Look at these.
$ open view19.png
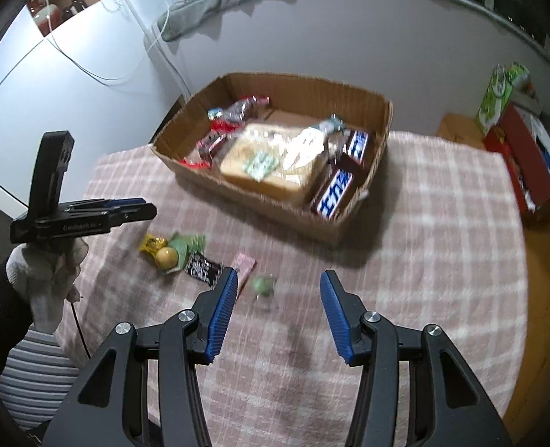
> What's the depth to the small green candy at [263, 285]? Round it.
20 cm
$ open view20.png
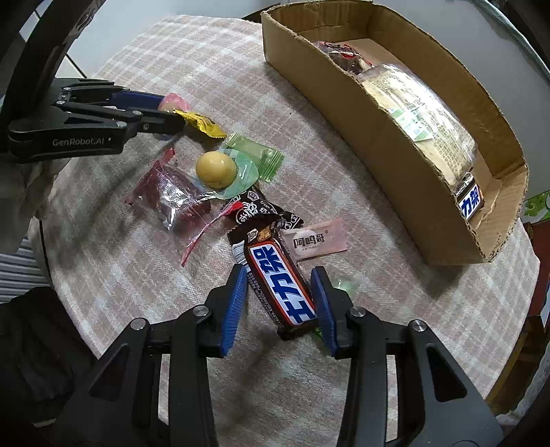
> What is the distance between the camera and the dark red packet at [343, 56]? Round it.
13 cm
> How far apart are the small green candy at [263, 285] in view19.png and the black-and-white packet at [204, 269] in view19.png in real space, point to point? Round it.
6 cm
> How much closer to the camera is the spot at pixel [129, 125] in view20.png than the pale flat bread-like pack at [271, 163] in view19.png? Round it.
11 cm
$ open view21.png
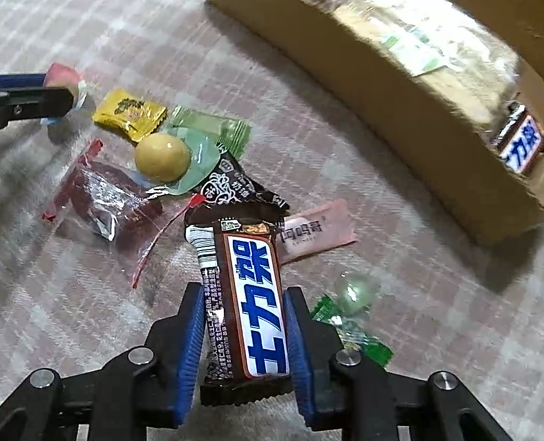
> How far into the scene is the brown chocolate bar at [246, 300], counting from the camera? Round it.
11 cm
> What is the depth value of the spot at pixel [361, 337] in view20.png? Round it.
6 cm
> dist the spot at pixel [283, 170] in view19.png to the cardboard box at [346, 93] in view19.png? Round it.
13 cm
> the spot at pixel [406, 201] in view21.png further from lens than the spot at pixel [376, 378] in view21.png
Yes
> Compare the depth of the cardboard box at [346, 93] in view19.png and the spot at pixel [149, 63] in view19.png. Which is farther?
The spot at pixel [149, 63] in view19.png
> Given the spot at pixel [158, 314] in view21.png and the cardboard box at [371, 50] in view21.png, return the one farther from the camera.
The spot at pixel [158, 314] in view21.png
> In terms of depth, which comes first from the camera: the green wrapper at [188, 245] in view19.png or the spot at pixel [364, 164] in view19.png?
The spot at pixel [364, 164] in view19.png
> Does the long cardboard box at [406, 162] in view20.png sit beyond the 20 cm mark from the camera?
No
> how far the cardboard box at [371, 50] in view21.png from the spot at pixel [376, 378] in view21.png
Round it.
11 cm
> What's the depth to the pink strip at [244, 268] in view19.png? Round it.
21 cm
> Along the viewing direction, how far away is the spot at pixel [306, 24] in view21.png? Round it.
14 cm
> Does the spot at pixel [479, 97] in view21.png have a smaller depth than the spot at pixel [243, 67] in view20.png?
Yes
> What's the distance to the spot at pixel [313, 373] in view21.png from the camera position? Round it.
8 cm
